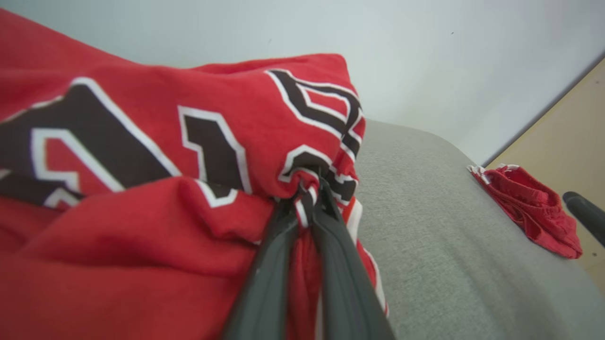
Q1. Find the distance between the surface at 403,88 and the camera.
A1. 610 mm

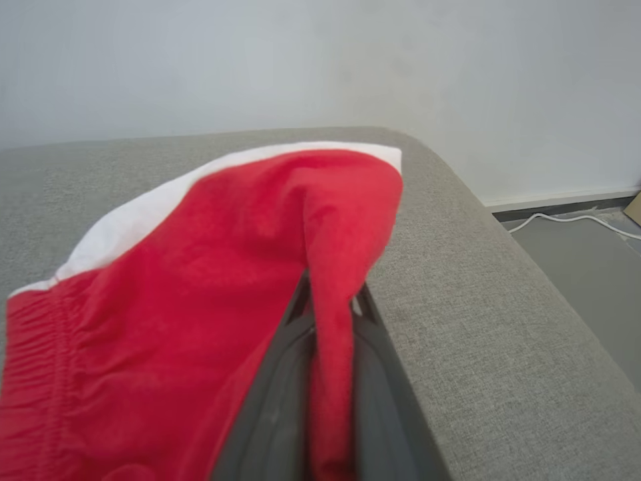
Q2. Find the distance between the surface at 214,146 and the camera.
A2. 273 mm

